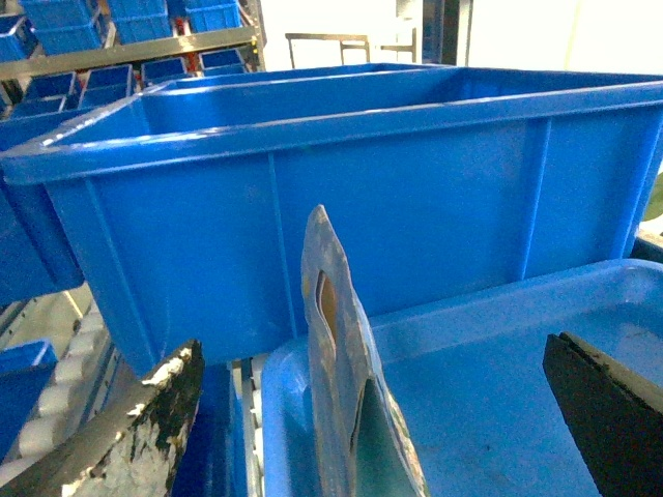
Input: The large blue crate @ [188, 209] is on the left or the right of the end effector?
Output: left
Input: Tell me the along-axis distance from the gripper's tips to the large blue crate @ [188, 209]. Report lengths in centimeters.
Output: 15.3cm
